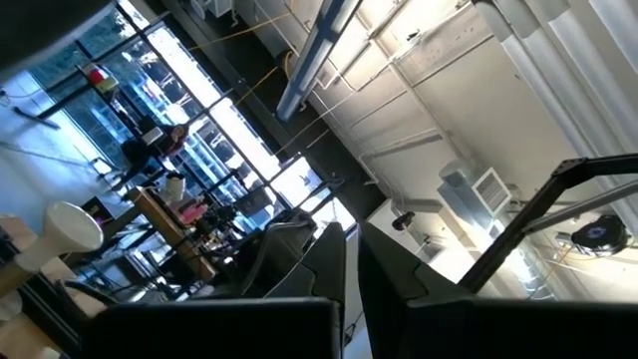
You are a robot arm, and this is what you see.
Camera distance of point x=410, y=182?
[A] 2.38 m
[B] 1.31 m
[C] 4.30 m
[C] 4.30 m

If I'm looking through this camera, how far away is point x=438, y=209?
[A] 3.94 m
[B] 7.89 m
[A] 3.94 m

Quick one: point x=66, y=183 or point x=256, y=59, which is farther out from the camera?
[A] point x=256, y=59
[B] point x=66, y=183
[A] point x=256, y=59

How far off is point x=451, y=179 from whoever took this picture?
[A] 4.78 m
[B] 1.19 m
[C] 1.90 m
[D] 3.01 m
[D] 3.01 m

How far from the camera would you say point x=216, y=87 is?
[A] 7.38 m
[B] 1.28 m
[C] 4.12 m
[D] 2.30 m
[C] 4.12 m

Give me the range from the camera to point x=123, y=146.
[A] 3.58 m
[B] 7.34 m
[A] 3.58 m

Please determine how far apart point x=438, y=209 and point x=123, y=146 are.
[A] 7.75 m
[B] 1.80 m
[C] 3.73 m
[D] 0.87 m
[C] 3.73 m

